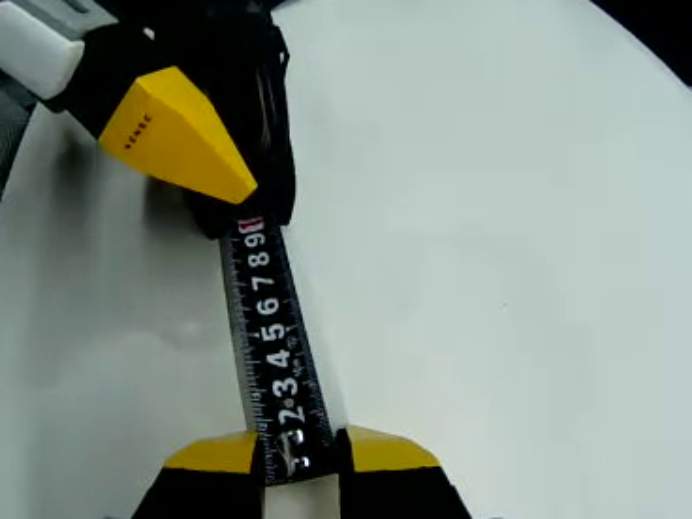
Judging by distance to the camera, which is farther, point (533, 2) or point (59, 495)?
point (533, 2)

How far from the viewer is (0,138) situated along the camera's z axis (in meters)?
0.18

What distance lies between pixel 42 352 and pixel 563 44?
1.371 ft

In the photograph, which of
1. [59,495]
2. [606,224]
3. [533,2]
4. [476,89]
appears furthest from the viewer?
[533,2]

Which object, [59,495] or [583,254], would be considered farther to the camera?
[583,254]

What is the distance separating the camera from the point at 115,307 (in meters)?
0.14

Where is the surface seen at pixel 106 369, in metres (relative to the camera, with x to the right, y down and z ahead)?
(-0.091, 0.044, 0.130)

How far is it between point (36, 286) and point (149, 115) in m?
0.11

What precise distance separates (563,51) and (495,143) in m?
0.16

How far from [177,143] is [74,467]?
4.95 inches

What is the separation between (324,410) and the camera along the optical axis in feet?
0.39

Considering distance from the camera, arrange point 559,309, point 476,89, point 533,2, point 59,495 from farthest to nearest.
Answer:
point 533,2, point 476,89, point 559,309, point 59,495

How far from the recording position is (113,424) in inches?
4.75

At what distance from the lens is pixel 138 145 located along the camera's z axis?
10.2cm

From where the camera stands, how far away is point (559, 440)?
12.9 centimetres

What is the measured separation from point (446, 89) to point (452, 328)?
148 millimetres

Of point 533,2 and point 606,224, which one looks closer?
point 606,224

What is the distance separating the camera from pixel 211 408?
0.13m

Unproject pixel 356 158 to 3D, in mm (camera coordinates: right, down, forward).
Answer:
(6, -48, 187)

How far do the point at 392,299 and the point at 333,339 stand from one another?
1.09 inches

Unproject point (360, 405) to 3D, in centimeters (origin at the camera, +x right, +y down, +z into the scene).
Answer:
(0.6, 5.1, 13.4)

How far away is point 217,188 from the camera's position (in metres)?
0.12

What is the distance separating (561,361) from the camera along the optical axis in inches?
5.70
